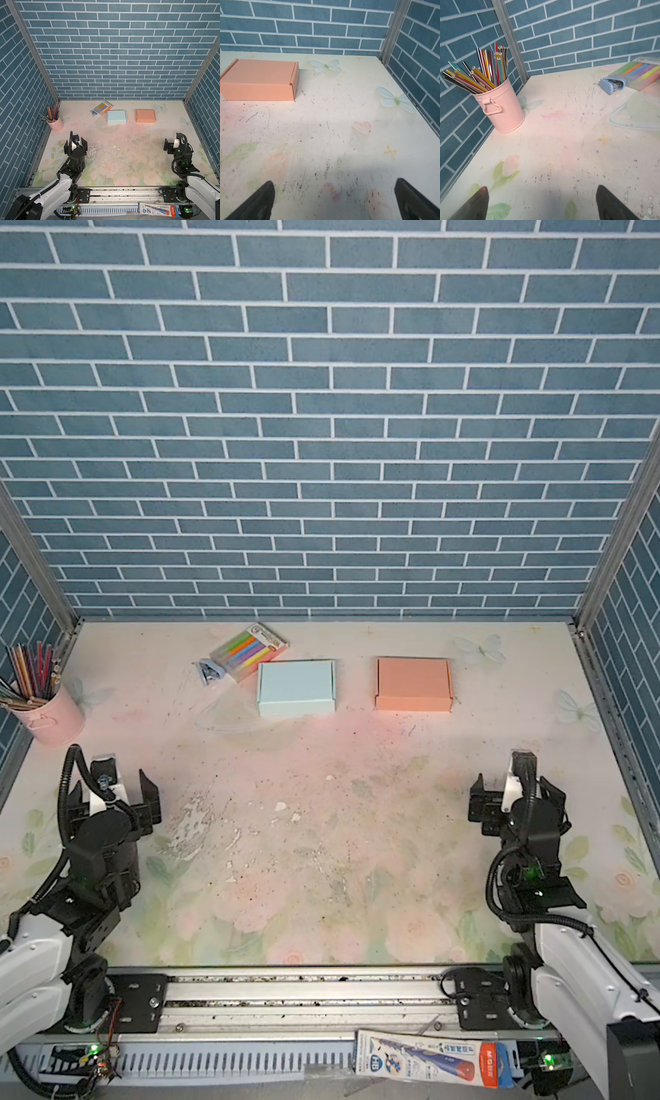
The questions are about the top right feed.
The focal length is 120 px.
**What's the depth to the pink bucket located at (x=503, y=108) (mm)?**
292 mm

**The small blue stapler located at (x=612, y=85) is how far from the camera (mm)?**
338 mm

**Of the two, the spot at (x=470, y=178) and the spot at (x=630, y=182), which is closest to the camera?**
the spot at (x=630, y=182)

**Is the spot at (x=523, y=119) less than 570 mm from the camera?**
yes

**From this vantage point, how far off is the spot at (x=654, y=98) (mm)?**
305 mm

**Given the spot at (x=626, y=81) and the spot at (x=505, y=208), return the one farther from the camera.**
the spot at (x=626, y=81)

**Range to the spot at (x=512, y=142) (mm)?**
296 mm

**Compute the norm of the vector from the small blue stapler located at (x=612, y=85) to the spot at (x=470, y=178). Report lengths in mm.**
396 mm

